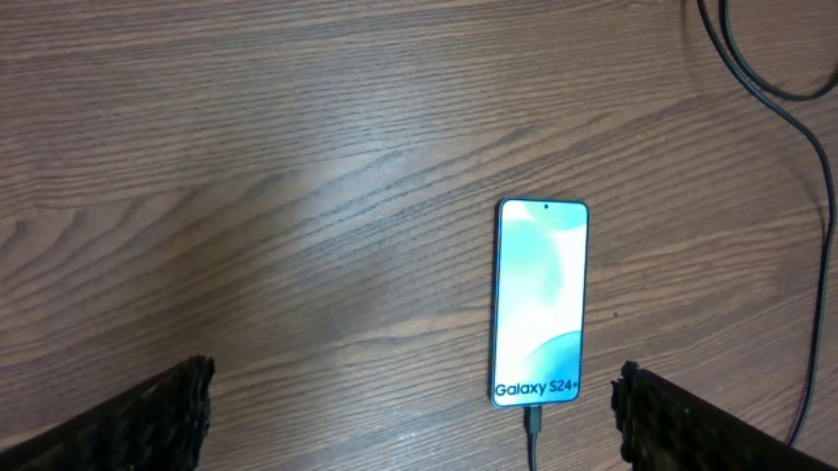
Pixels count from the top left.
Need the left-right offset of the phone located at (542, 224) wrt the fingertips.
Right: 9.3 centimeters
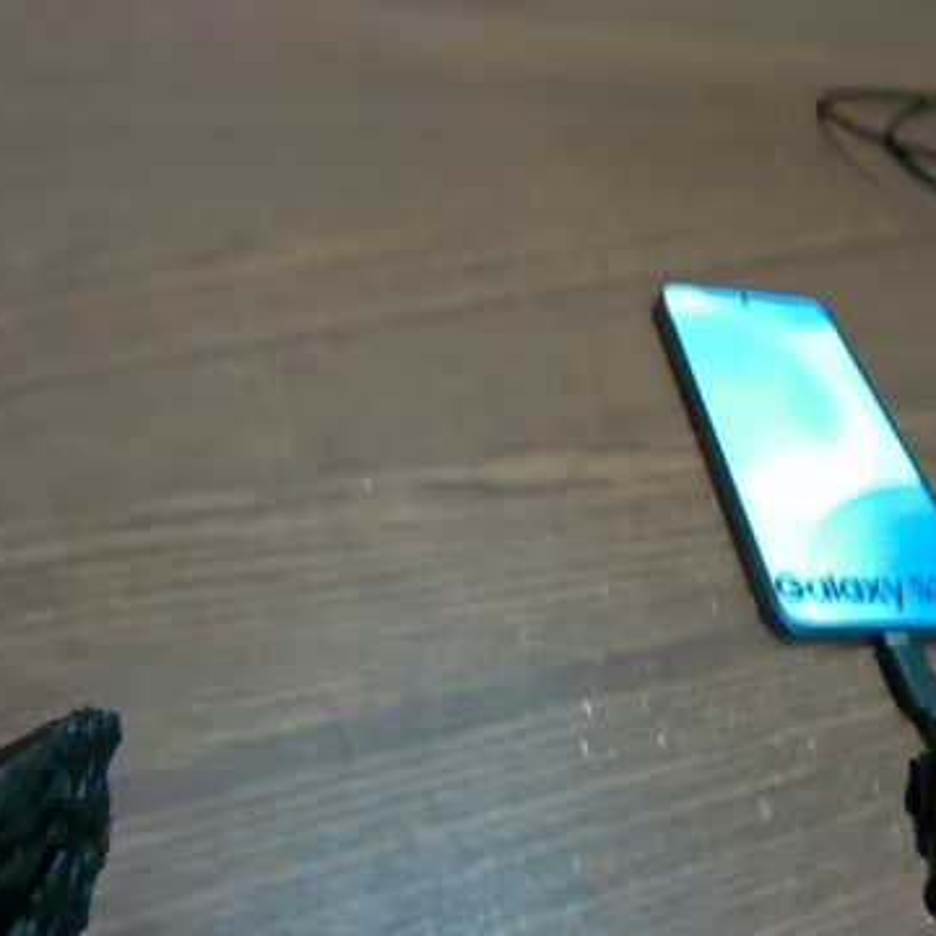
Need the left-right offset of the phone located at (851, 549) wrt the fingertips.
Right: 9.9 centimeters
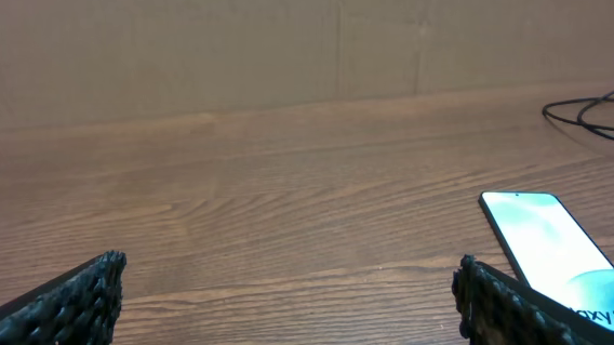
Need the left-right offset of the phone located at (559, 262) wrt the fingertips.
Right: 22.1 centimeters
